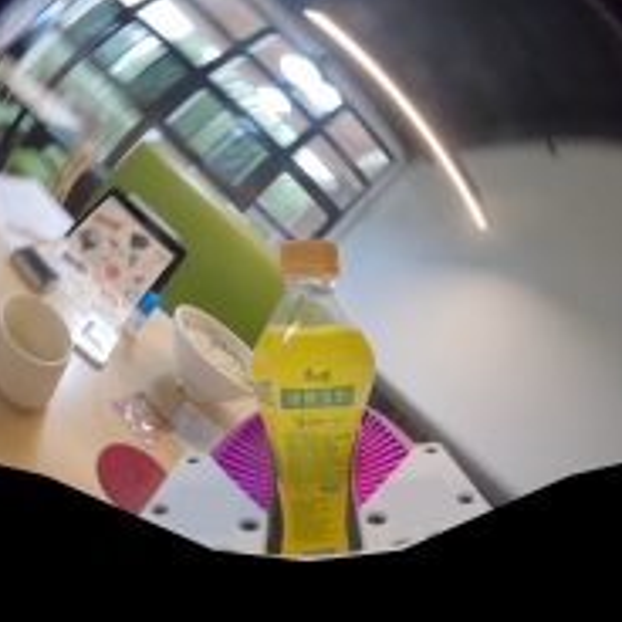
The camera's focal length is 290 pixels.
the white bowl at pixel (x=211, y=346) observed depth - 0.47 m.
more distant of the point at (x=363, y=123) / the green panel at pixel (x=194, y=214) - The point at (x=363, y=123).
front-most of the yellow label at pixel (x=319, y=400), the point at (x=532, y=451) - The yellow label at pixel (x=319, y=400).
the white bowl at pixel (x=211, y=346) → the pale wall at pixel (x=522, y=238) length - 1.59 m.
